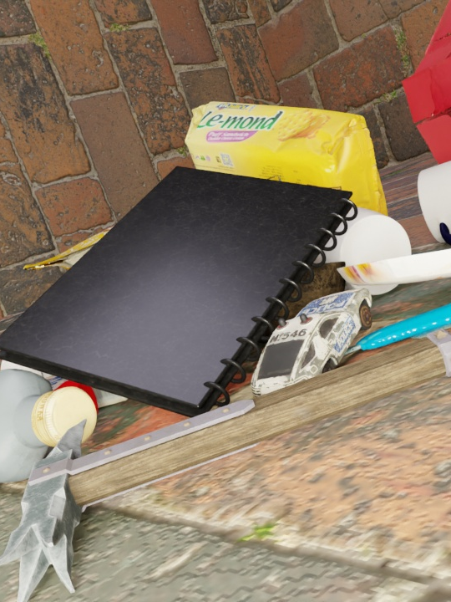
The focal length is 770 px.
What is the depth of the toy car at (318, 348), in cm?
47.1
